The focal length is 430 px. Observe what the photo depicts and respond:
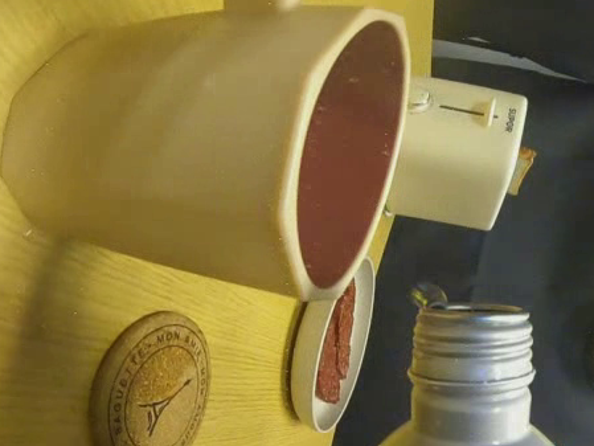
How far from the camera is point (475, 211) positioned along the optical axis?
471 millimetres

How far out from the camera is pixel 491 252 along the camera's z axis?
68.4cm

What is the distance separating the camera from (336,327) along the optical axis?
0.389 meters

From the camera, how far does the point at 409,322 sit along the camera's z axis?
0.661 meters

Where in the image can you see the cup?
(197,150)

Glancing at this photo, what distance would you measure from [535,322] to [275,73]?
2.339 feet

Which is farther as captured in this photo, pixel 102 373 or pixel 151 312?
pixel 151 312

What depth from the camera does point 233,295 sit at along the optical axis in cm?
25.6

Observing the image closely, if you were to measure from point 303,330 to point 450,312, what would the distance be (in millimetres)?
259

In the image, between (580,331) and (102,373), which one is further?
(580,331)

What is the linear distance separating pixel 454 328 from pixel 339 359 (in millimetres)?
337

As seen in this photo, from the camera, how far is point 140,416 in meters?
0.164

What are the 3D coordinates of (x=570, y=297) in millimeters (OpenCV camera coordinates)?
(462, 134, 621)

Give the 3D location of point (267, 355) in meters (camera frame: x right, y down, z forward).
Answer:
(-0.025, 0.107, 0.304)

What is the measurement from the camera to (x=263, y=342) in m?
0.298

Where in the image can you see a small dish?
[327, 348]

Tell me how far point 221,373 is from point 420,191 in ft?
1.066

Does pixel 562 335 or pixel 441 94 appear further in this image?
pixel 562 335

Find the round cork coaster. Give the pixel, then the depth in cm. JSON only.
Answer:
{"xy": [151, 395], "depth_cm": 17.3}

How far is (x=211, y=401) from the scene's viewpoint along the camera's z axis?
0.231 m
